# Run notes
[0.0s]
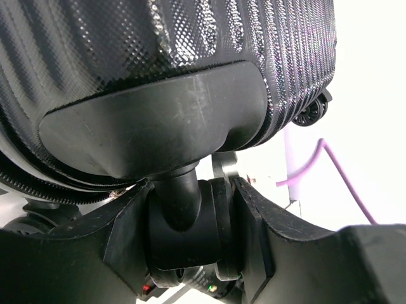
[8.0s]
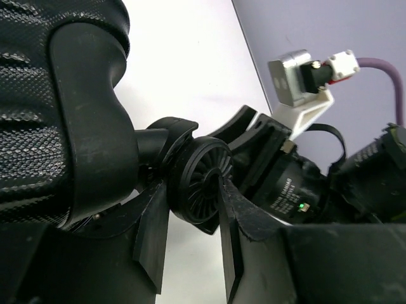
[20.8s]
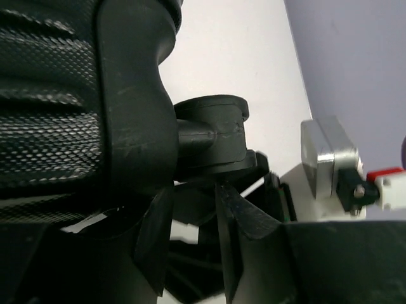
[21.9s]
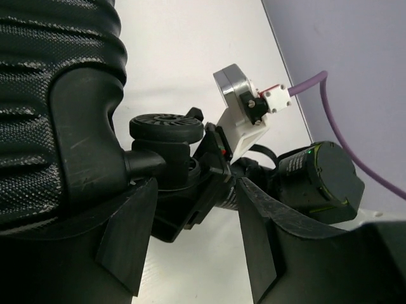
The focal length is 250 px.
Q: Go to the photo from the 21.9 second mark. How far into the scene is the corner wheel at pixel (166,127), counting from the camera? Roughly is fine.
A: Around 156 mm.
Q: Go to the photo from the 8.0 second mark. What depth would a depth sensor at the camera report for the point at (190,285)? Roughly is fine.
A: It's roughly 330 mm from the lens.
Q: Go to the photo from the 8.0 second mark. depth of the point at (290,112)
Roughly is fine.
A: It's roughly 209 mm from the lens.
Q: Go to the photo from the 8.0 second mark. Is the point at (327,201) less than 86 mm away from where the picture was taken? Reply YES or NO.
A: NO
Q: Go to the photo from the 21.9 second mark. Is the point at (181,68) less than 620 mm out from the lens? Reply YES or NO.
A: YES
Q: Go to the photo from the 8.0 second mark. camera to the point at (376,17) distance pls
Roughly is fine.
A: It's about 489 mm away.
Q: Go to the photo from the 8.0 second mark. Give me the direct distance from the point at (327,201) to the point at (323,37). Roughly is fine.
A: Around 498 mm.
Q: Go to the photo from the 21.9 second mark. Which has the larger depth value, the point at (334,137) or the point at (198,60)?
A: The point at (334,137) is deeper.
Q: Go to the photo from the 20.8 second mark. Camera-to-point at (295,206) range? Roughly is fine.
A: Roughly 176 mm.
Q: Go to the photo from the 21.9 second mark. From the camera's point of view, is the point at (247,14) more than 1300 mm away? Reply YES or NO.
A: NO
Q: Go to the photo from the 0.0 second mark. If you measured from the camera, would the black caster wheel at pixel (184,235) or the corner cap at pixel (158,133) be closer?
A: The corner cap is nearer the lens.
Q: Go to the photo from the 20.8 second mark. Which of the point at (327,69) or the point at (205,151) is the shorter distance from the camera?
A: I'd say the point at (205,151).
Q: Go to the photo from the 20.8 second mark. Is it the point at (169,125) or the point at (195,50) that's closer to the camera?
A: It's the point at (169,125).
